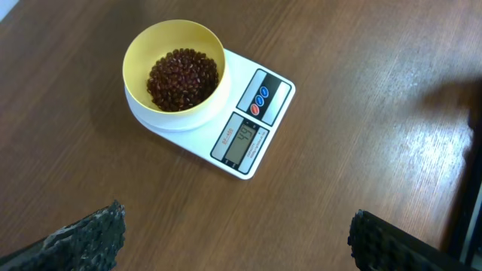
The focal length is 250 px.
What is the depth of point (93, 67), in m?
0.38
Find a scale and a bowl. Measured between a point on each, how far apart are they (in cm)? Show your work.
Scale: pixel (230, 141), depth ~ 32.3 cm
Bowl: pixel (176, 34), depth ~ 31.0 cm
Difference in the image plane ~ 15.3 cm
Depth difference = 32.3 - 31.0 = 1.3 cm
Straight-line distance = sqrt(difference in the image plane**2 + depth difference**2) = sqrt(15.3**2 + 1.3**2) = 15.4 cm
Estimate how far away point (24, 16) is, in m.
0.41
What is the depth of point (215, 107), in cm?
31.7
